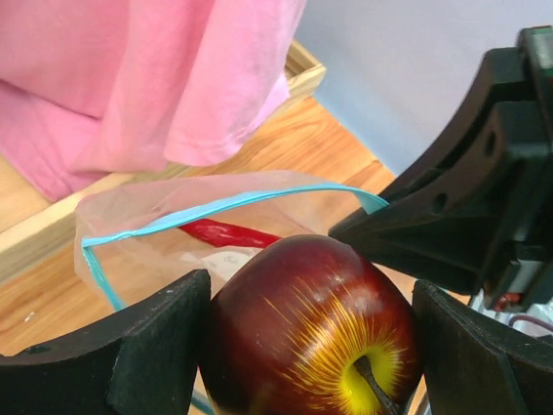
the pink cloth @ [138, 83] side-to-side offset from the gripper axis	left by 13.6 cm
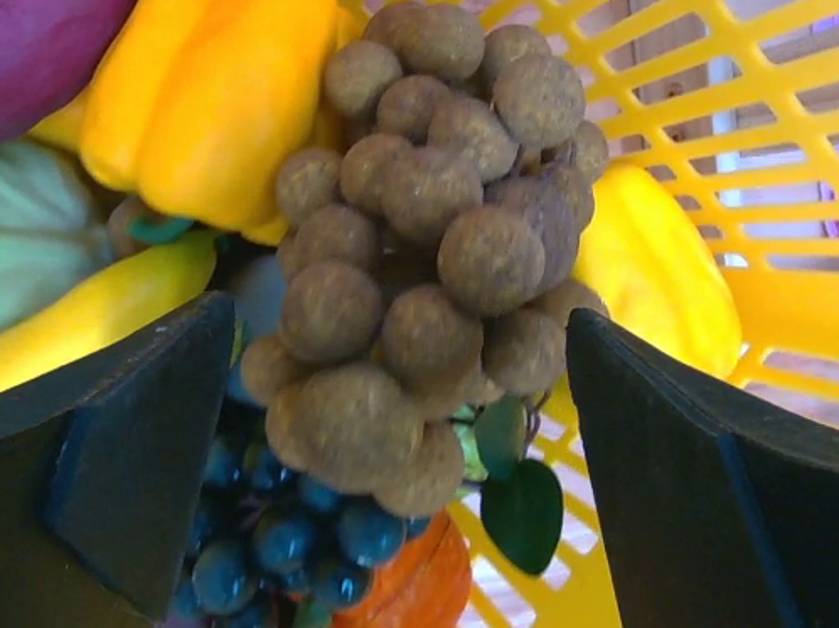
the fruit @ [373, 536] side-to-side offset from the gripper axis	left by 0.5 cm
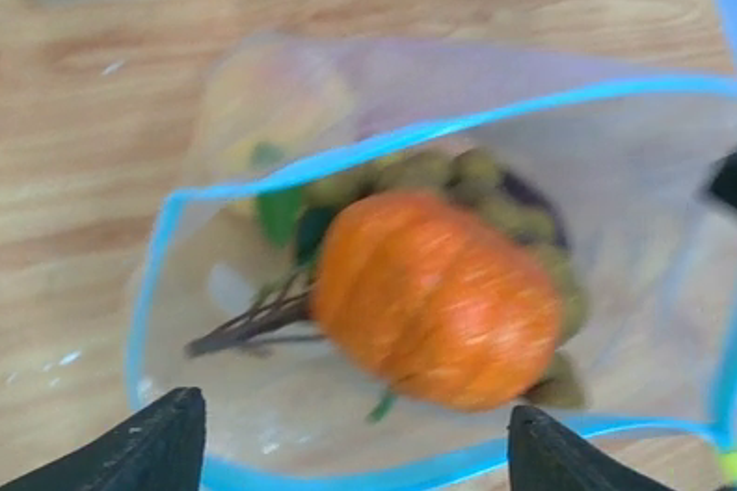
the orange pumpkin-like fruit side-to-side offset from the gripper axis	right by 2.0 cm
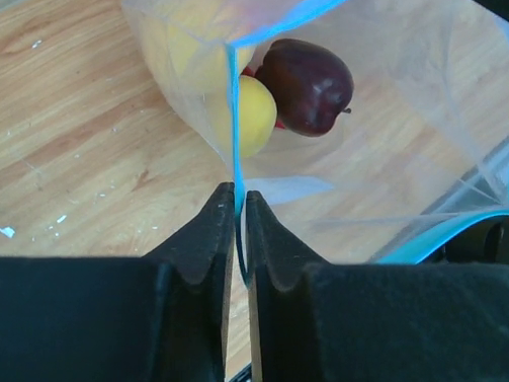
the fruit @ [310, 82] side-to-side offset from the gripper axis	right by 5.0 cm
